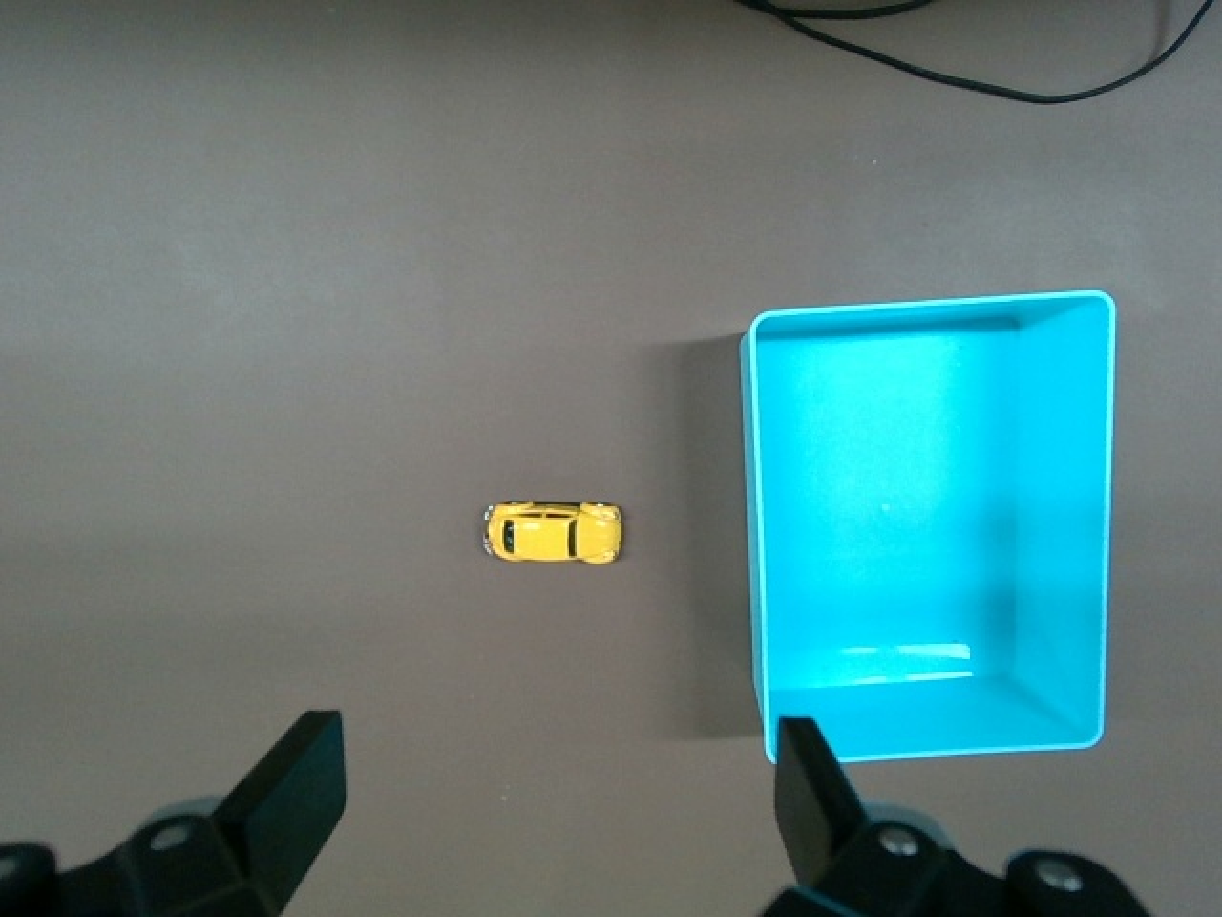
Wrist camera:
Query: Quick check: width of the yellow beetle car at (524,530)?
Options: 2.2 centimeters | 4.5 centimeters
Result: 4.5 centimeters
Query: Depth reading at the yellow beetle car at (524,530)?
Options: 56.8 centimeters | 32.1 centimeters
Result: 56.8 centimeters
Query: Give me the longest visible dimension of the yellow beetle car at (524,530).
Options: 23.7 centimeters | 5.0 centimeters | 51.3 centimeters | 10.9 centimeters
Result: 10.9 centimeters
